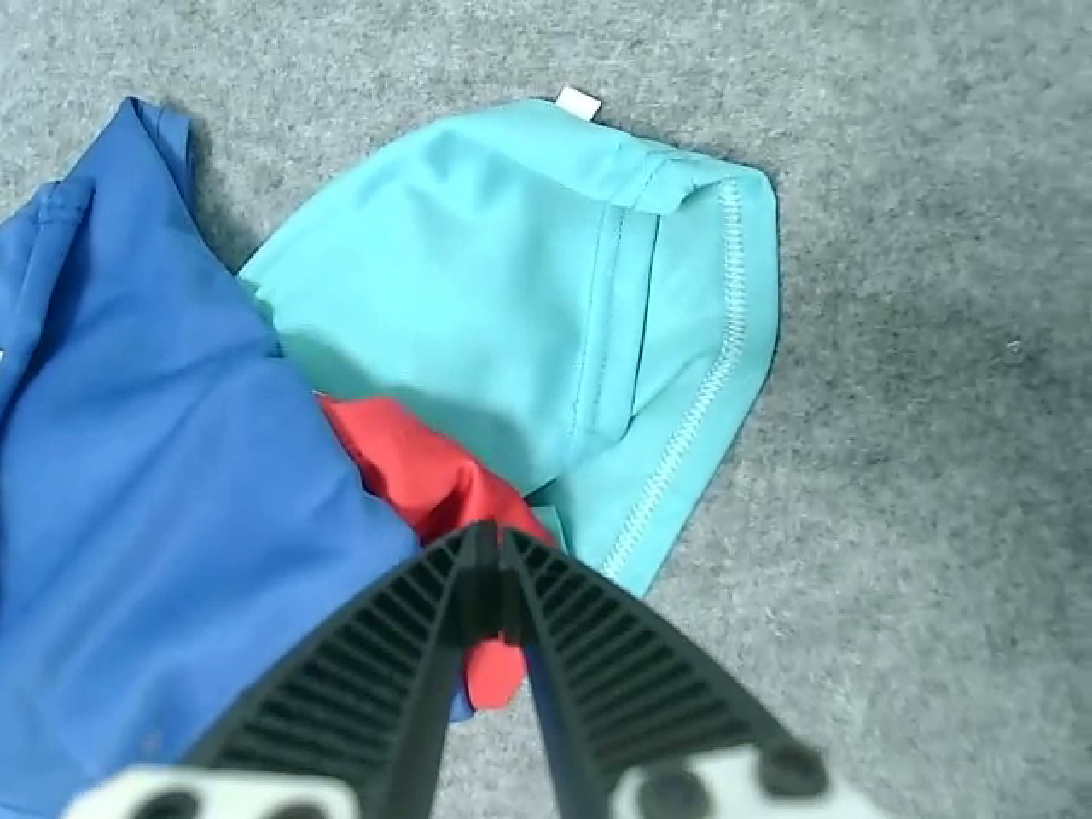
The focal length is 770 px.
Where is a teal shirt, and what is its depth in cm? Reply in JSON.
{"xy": [536, 273], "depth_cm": 22.3}
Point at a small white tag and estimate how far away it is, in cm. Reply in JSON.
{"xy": [574, 101], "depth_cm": 22.5}
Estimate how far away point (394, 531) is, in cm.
18.5
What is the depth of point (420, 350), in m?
0.221
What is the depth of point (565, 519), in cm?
22.4
